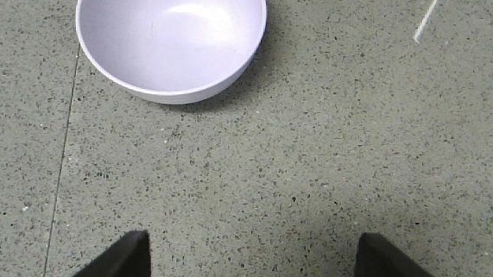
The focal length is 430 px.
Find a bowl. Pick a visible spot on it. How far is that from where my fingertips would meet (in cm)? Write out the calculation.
Where the fingertips would meet: at (255, 263), depth: about 12.0 cm
Bowl: at (173, 31), depth: about 35.0 cm
Ahead = object depth - fingertip depth = 35.0 - 12.0 = 23.0 cm
Right of the fingertips: about -6.7 cm
Down from the fingertips: about -13.2 cm
Straight-line distance = sqrt(ahead^2 + right^2 + down^2) = sqrt(23.0^2 + (-6.7)^2 + (-13.2)^2) = 27.4 cm
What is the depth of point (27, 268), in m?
0.297
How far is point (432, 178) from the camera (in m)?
0.325
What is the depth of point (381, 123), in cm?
33.9
